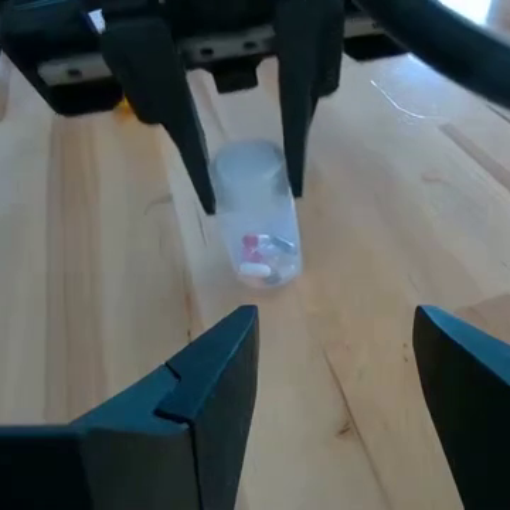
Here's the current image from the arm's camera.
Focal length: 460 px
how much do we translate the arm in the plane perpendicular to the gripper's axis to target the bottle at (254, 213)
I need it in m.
0.033 m to the left and 0.006 m up to line up with the bottle at (254, 213).

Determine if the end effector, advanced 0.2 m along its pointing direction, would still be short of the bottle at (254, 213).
No

